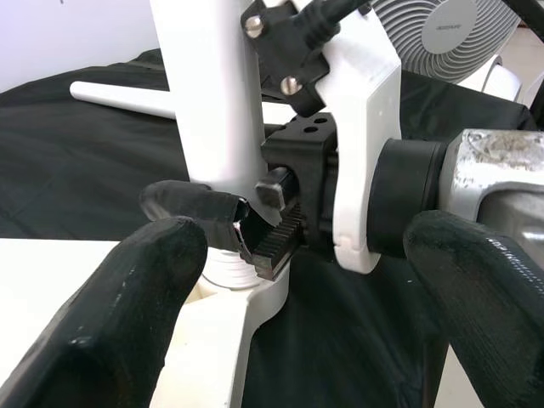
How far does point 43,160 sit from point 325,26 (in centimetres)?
33.5

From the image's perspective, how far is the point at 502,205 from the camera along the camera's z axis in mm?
92

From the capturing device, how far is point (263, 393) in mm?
171

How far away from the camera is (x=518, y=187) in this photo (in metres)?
0.09

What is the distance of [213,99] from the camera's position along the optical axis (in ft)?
0.46

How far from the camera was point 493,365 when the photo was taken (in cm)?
6.7

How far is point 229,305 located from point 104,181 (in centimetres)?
19.0

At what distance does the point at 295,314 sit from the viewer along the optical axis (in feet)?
0.68

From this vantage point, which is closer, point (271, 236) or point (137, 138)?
point (271, 236)

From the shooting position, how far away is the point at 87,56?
536 millimetres

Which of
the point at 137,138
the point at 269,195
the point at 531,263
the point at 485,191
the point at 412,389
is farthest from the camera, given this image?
the point at 137,138

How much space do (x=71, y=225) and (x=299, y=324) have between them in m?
0.18

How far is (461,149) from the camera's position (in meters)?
0.10

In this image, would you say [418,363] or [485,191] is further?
[418,363]

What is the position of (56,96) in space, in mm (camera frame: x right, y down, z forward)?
(-275, -134, 437)

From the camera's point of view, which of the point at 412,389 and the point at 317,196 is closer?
the point at 317,196

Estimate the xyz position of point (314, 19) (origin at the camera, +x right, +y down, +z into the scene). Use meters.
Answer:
(0.010, -0.049, 0.092)

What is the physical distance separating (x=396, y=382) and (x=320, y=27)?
170 millimetres

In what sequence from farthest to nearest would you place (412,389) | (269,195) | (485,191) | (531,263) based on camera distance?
(412,389) > (269,195) > (485,191) > (531,263)

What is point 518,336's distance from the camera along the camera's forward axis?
0.201ft

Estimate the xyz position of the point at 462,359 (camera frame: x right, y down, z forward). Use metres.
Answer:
(0.042, 0.035, 0.077)

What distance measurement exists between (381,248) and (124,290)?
89 mm
